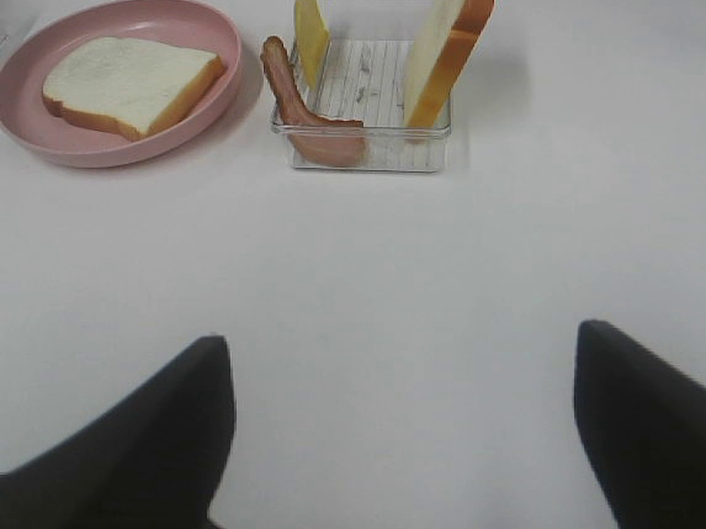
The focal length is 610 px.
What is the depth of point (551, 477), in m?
0.331
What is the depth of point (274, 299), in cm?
40.8
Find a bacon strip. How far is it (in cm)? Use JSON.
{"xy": [335, 152], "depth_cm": 46.6}
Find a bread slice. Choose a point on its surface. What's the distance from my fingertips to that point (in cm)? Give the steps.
Where the fingertips would meet: at (395, 370), depth: about 12.0 cm
Bread slice: at (129, 88), depth: about 51.2 cm
Ahead = object depth - fingertip depth = 51.2 - 12.0 = 39.2 cm
Right of the fingertips: about -21.8 cm
Down from the fingertips: about -13.2 cm
Total distance = sqrt(ahead^2 + right^2 + down^2) = sqrt(39.2^2 + (-21.8)^2 + (-13.2)^2) = 46.8 cm
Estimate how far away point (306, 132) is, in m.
0.446
